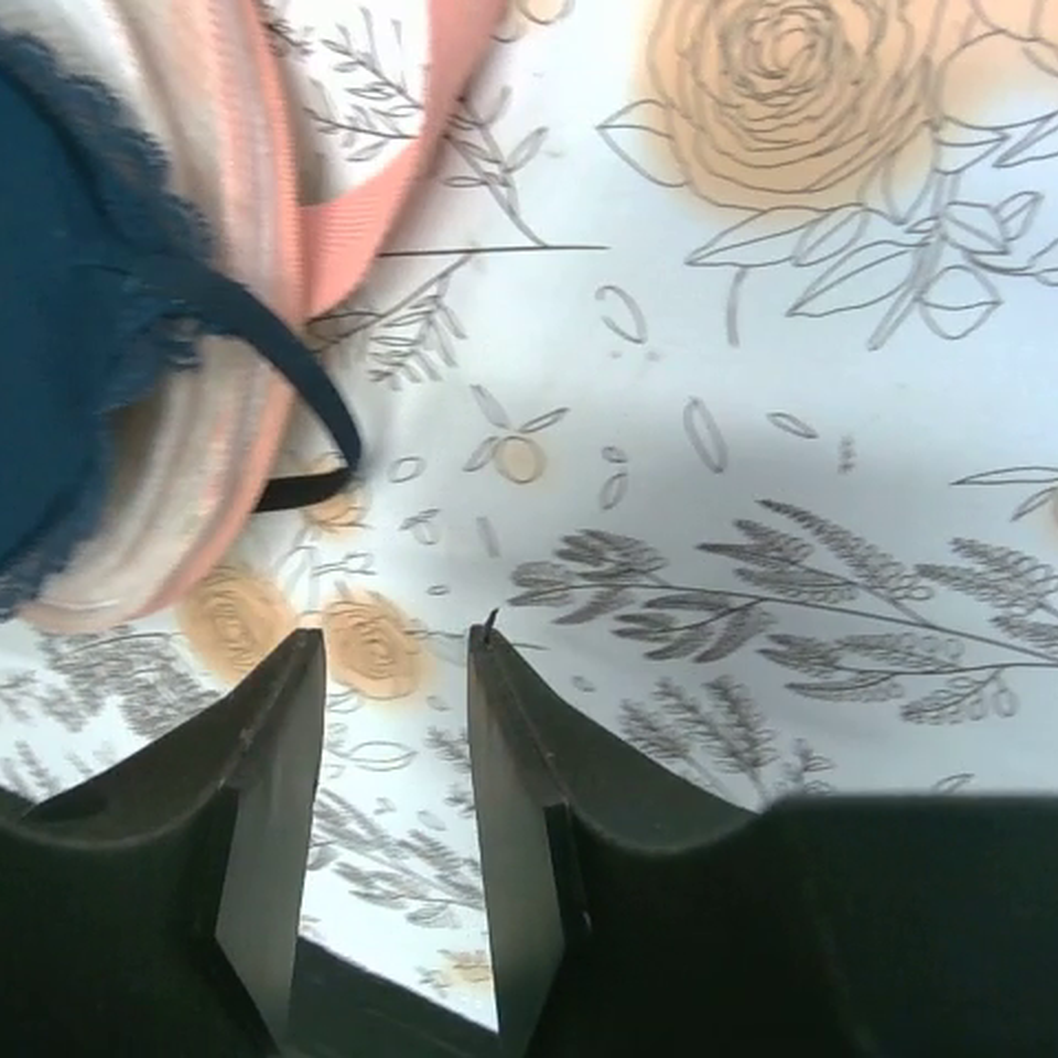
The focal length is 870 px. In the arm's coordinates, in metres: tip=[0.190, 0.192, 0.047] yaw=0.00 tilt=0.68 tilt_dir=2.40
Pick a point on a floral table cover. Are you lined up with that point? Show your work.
Floral table cover: pixel (721, 375)
Spot straight below the gripper: (487, 567)
Gap right in the picture ~ 0.041 m
Gap up in the picture ~ 0.045 m
Picture right, in the arm's axes = (cos(yaw), sin(yaw)) = (cos(0.00), sin(0.00)) = (1.000, 0.000)
Picture up, in the arm's axes = (-sin(yaw), cos(yaw)) = (0.000, 1.000)
Move = gap right * picture right + gap up * picture up = 0.041 * (1.000, 0.000) + 0.045 * (0.000, 1.000) = (0.041, 0.045) m
Goal = tip + move = (0.190, 0.192) + (0.041, 0.045) = (0.231, 0.237) m
Length of the move = sqrt(0.041**2 + 0.045**2) = 0.061 m
Lined up (within 0.02 m)? 0.061 >= 0.02, so no
